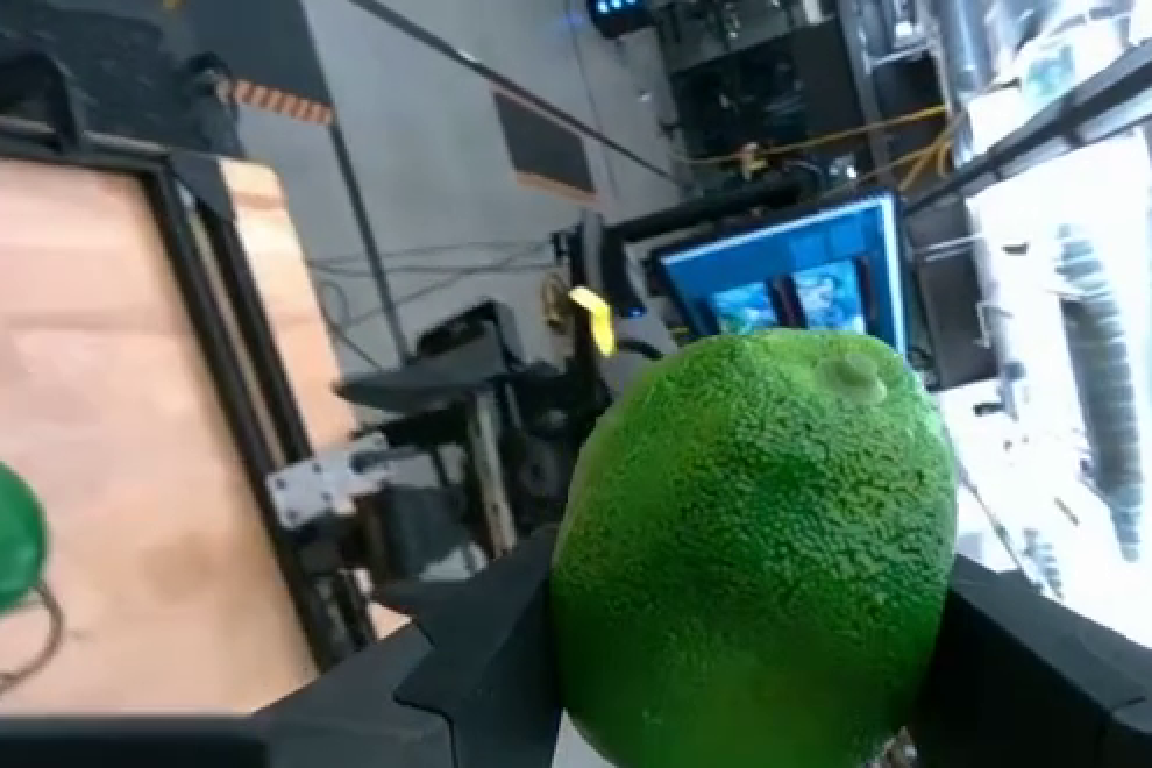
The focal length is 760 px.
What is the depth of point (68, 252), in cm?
56.4
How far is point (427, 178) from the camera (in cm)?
291.2
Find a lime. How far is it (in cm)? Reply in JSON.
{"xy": [745, 548], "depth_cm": 7.8}
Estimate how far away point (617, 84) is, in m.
5.797
